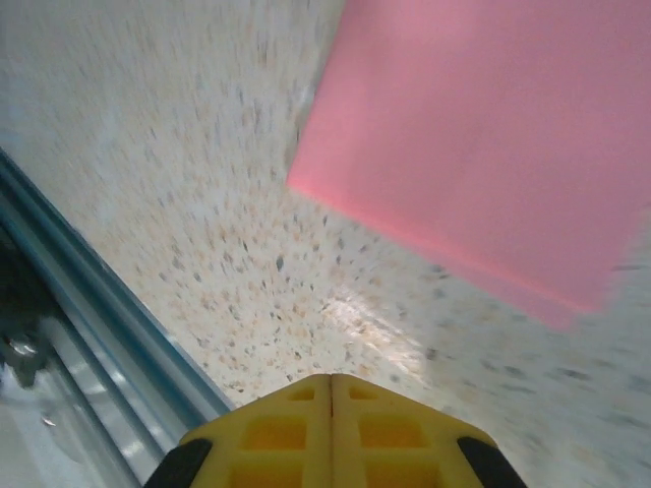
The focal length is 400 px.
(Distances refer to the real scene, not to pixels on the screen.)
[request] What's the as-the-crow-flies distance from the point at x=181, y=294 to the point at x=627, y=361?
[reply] Around 16.1cm, point to point.
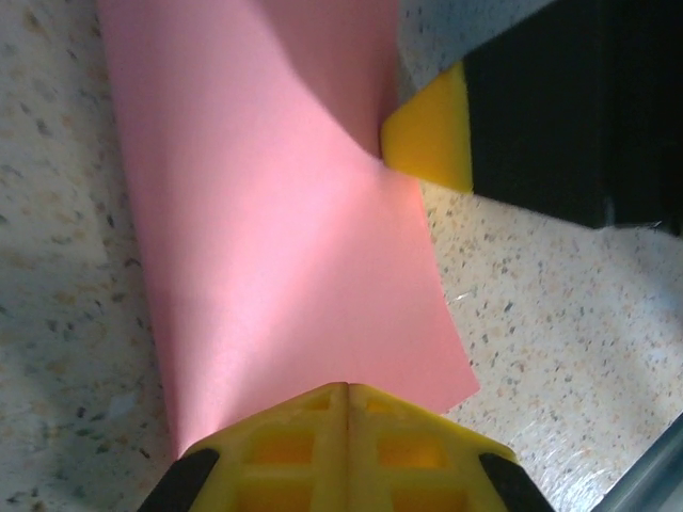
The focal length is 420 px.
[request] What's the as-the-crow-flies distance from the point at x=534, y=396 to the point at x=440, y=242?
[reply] Around 7.6cm, point to point.
